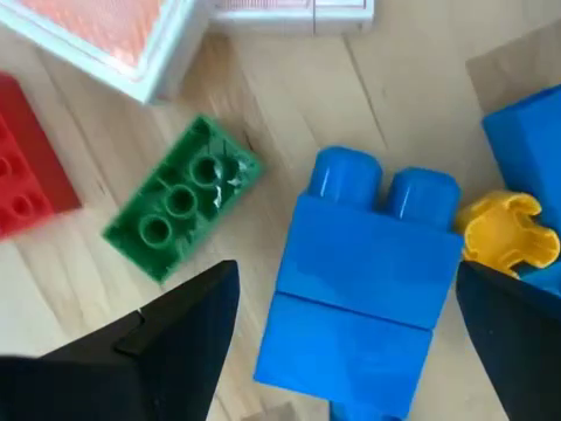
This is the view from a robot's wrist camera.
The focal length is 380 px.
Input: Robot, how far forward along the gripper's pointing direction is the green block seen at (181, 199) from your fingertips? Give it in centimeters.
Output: 5 centimeters
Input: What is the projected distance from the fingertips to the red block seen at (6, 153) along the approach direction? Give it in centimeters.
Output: 5 centimeters
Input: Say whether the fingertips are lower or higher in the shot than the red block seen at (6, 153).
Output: lower
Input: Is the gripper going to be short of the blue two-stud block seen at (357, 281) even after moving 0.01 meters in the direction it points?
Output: yes
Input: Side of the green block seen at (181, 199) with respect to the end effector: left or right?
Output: left
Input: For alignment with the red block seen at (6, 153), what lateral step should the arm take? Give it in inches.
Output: left 5 inches
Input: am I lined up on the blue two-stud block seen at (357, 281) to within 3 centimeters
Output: yes
